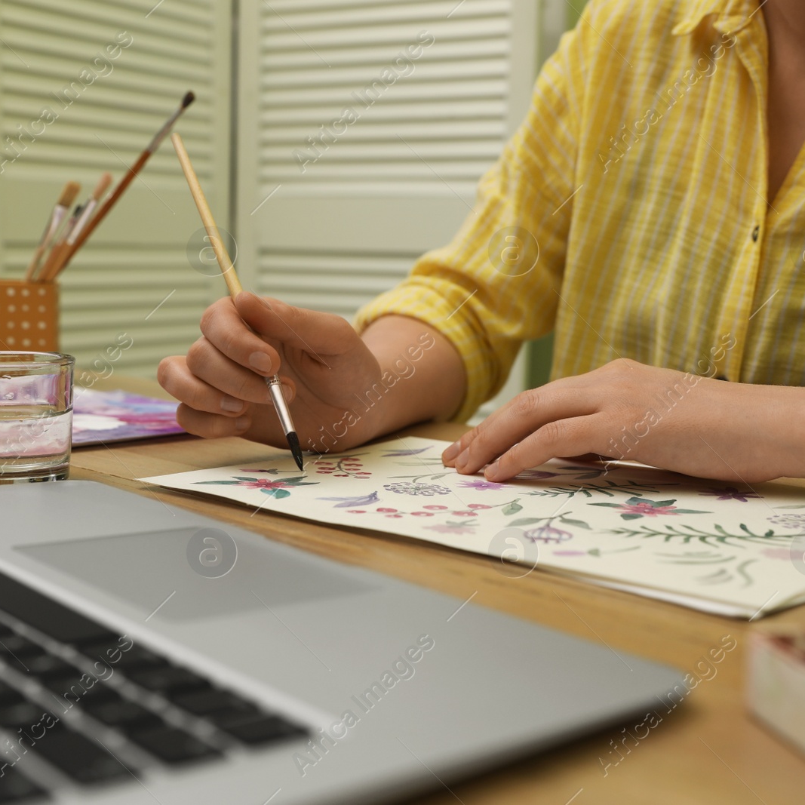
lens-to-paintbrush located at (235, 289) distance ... 0.66 m
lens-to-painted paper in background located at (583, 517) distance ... 0.56 m
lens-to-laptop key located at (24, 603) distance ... 0.42 m
